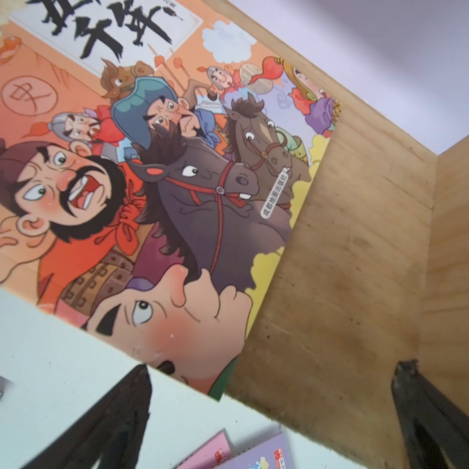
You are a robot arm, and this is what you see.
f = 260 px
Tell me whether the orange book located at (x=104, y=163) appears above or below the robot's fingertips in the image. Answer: above
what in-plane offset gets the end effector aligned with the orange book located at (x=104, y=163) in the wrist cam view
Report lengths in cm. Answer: left 7.2 cm, up 6.1 cm
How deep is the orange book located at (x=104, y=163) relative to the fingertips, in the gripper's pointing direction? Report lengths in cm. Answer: 5.0 cm
